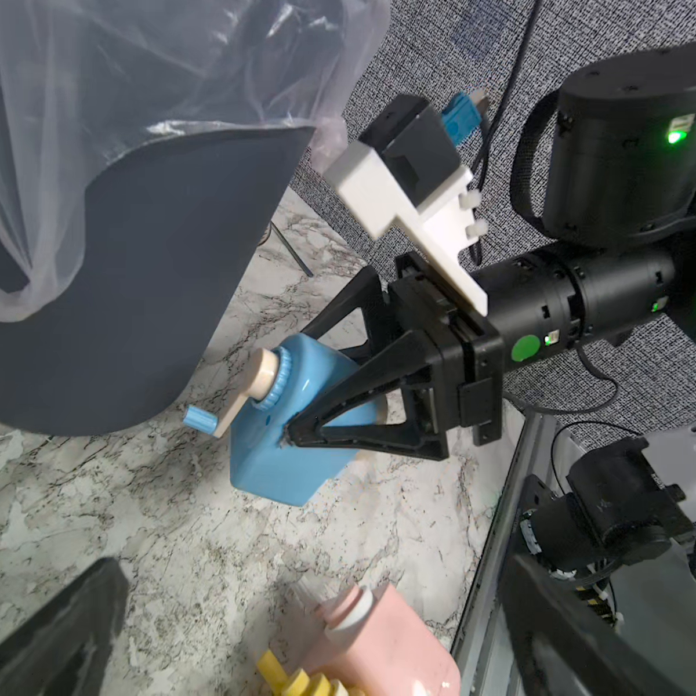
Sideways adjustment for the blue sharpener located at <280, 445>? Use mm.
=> left by 13 millimetres
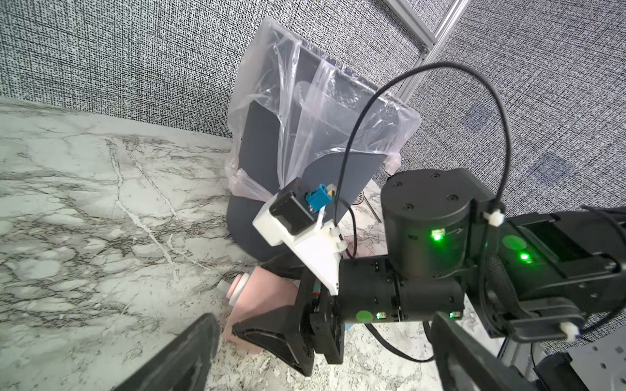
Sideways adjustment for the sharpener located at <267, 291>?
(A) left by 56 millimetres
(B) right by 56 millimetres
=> A
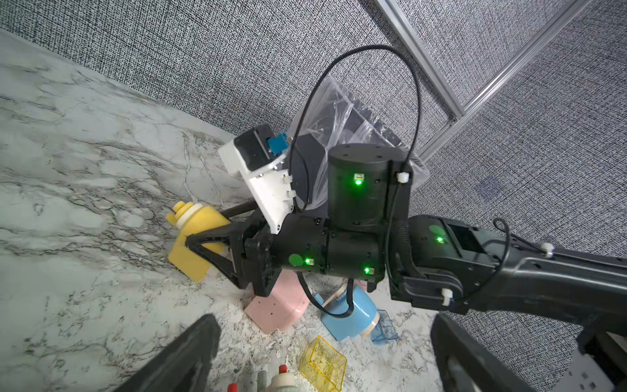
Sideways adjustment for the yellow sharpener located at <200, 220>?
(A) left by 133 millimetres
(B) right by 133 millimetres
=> A
